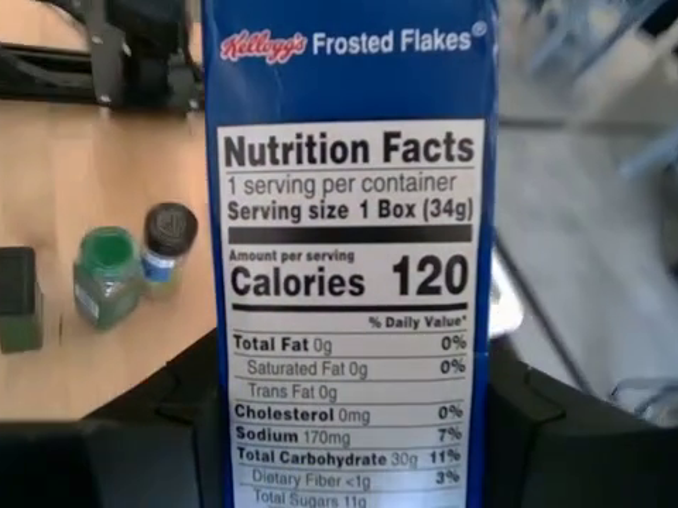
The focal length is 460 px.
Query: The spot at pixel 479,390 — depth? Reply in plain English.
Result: 0.07 metres.
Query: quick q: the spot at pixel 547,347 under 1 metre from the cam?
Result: No
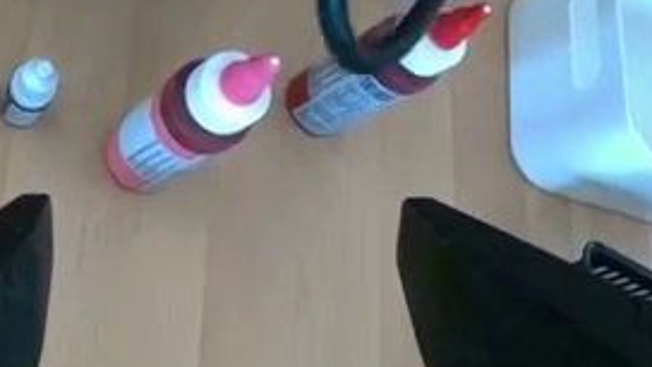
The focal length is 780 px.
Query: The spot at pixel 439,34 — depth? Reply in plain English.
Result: 0.32 metres.
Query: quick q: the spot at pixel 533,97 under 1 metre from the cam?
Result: Yes
